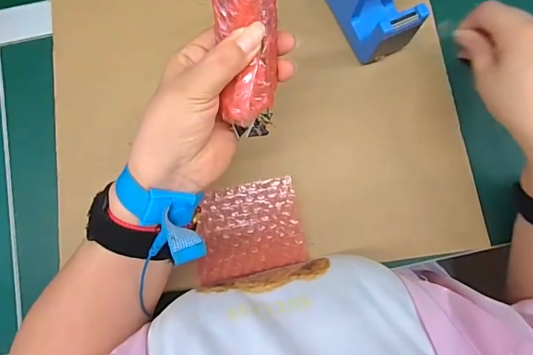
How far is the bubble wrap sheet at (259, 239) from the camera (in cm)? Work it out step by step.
Edges: (197, 264), (306, 239)
Physical size ≈ 10.0 cm
Size in pixels = √((306 − 197)² + (264 − 239)²) = 112 px
Focal length ≈ 410 px
Depth = focal length × physical size ÷ size in pixels = 410 × 10.0 ÷ 112 = 36.6 cm
